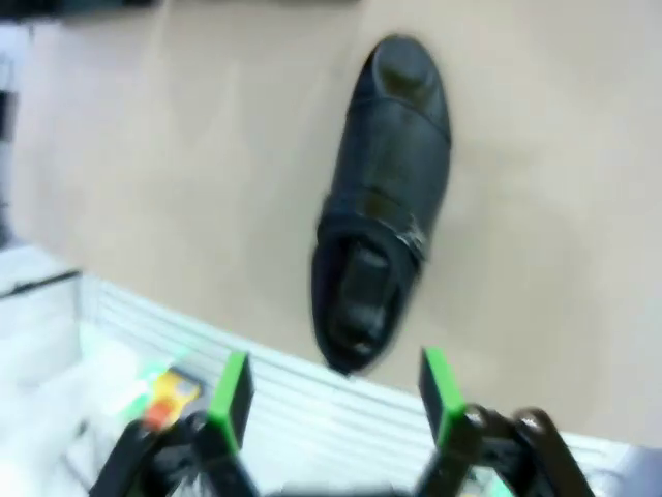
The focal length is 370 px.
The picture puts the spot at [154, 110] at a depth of 14.2 inches.
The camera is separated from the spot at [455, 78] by 11.2 inches.
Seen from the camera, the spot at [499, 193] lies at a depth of 11.6 inches.
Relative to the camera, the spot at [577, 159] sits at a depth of 10.6 inches.
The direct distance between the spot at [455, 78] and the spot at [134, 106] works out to 13.4 inches.
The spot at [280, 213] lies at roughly 13.8 inches from the camera.
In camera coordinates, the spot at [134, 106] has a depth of 14.4 inches.
